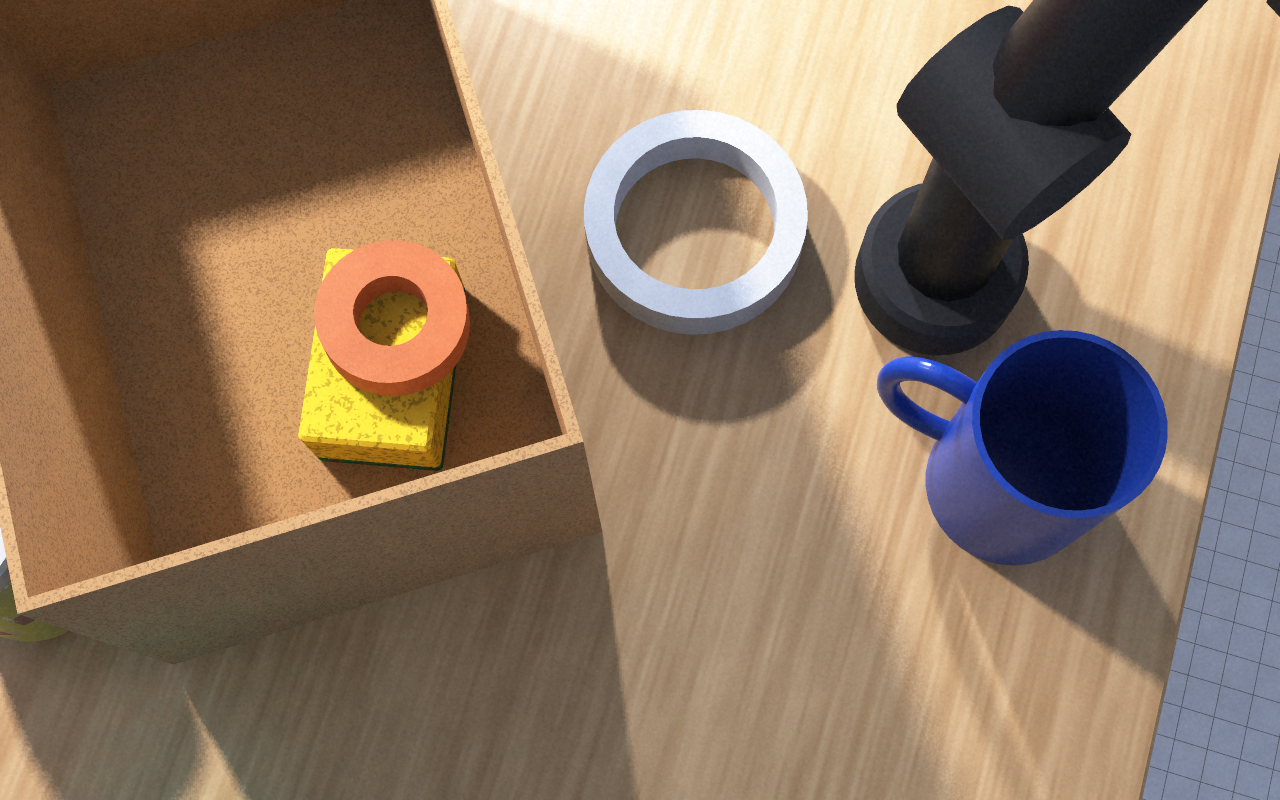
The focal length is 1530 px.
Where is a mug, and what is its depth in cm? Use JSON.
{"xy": [1041, 439], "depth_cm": 69.8}
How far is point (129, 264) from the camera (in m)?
0.73
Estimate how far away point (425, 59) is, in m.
0.76
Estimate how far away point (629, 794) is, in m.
0.66
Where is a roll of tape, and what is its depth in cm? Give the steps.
Location: (376, 280)
Opposite edges: (358, 248), (428, 387)
Size in pixels = √((428 - 358)² + (387 - 248)²) = 156 px
Physical size ≈ 6.9 cm
Depth = focal length × physical size / size in pixels = 1530 × 6.9 / 156 = 67.7 cm
